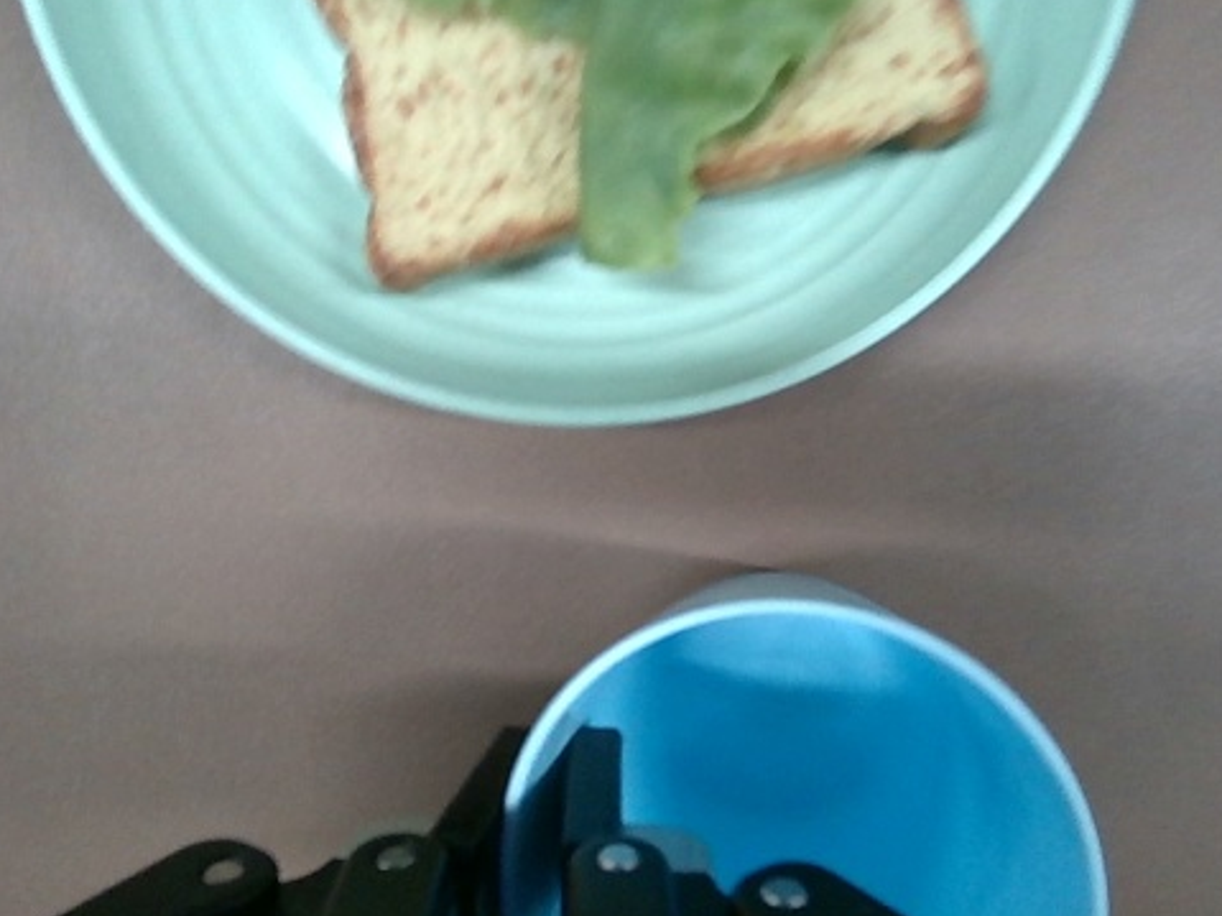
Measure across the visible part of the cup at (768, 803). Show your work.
True span ≈ 8.2 cm
Endpoints: (510, 813), (1081, 791)
Apparent span = √((1081 - 510)² + (813 - 791)²) = 571 px
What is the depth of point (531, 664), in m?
0.21
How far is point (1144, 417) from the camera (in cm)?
20.6
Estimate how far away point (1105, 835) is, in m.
0.21
